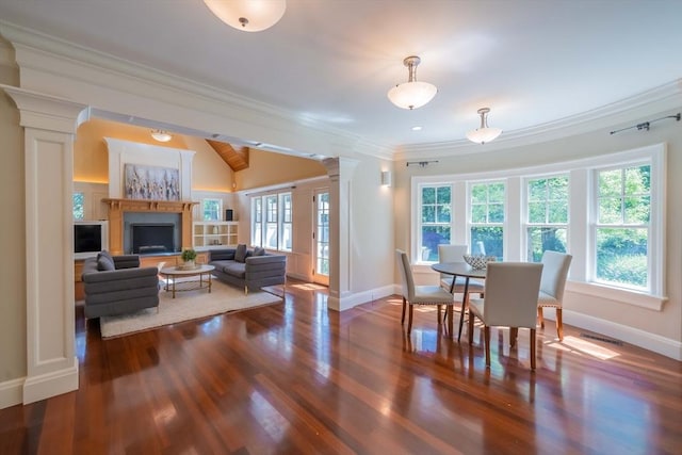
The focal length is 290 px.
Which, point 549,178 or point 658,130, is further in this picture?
point 549,178

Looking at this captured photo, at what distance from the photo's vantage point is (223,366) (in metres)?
2.65

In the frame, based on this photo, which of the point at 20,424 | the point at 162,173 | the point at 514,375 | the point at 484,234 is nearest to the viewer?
the point at 20,424

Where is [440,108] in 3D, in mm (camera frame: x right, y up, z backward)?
(1132, 1356, -3305)

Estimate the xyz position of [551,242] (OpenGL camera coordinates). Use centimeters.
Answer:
(285, -20, -394)

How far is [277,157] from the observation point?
734 cm

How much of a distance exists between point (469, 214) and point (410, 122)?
1.90 metres

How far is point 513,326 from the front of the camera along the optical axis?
2691 mm

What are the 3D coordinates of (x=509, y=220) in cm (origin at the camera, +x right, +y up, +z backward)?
(249, 11, -429)

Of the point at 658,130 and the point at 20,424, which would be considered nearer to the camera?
the point at 20,424

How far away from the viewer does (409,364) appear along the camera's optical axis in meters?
2.70

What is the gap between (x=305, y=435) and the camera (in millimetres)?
1794

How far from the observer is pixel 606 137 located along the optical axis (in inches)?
133

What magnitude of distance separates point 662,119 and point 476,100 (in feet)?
5.92

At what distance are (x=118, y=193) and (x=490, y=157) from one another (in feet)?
27.6

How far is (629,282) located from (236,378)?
426 centimetres

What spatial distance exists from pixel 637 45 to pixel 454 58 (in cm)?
129

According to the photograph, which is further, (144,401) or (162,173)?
(162,173)

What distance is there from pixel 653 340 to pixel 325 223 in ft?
16.0

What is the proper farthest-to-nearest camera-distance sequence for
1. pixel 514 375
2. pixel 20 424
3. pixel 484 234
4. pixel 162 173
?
1. pixel 162 173
2. pixel 484 234
3. pixel 514 375
4. pixel 20 424

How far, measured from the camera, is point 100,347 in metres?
3.03

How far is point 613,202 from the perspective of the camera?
11.2 ft

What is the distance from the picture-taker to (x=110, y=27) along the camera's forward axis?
77.4 inches
